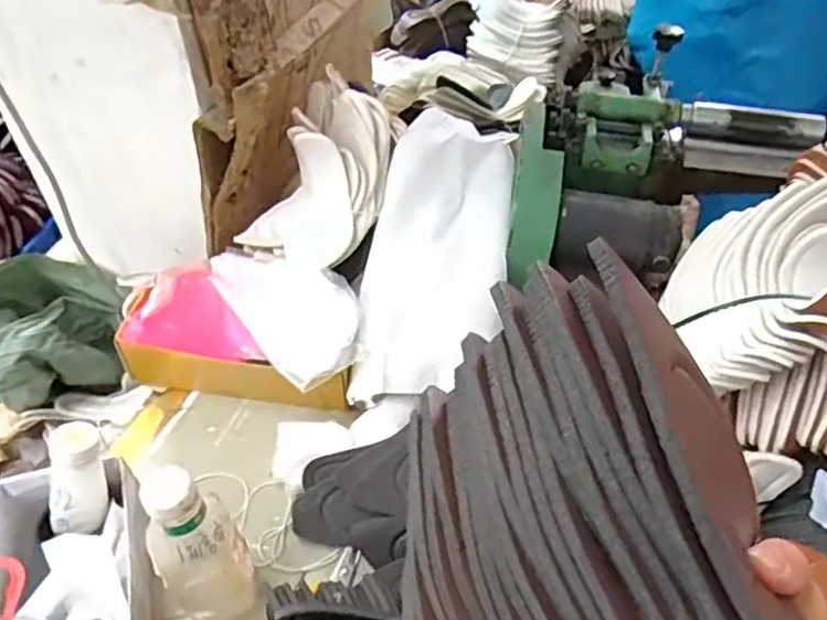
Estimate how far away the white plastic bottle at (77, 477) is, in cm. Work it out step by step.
Opposite edges: (75, 421), (80, 533)
Real size ≈ 10.9 cm
Apparent size = sqrt((80 - 75)^2 + (533 - 421)^2) = 112 px
Focal length ≈ 690 px
Distance from the camera = focal length * real size / apparent size = 690 * 10.9 / 112 = 67.2 cm
